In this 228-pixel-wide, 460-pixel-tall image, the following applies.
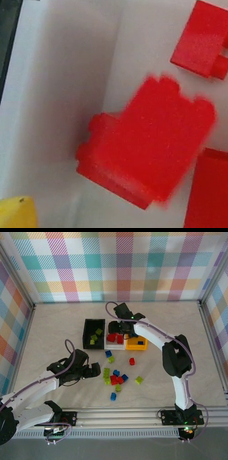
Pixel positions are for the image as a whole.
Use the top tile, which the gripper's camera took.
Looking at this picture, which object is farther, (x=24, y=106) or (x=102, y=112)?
(x=102, y=112)

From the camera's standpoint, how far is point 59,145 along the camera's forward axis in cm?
16.5

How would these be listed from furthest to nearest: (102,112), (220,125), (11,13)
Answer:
(102,112)
(220,125)
(11,13)

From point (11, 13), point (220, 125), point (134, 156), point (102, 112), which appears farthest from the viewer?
point (102, 112)

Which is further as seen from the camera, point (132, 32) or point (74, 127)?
point (132, 32)

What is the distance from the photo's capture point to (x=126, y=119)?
16.0 cm

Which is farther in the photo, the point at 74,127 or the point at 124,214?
the point at 124,214

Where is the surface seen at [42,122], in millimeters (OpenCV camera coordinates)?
(-29, 3, 146)

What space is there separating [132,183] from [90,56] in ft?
0.210

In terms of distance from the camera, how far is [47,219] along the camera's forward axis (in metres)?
0.173

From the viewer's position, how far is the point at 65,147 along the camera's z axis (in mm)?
172

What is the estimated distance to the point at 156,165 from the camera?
0.156 meters

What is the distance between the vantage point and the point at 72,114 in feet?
0.558

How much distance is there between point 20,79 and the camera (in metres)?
0.133

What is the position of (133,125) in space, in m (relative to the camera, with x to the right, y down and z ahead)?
(0.009, 0.005, 0.159)

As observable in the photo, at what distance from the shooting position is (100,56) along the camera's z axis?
0.185 meters

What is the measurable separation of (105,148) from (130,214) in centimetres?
5.5

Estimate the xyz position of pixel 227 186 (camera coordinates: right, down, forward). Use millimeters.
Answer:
(49, 31, 152)

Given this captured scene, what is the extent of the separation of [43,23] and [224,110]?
0.104 metres

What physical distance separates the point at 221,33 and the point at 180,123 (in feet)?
0.145

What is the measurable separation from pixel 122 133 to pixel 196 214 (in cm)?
4.8

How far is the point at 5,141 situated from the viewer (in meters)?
0.135
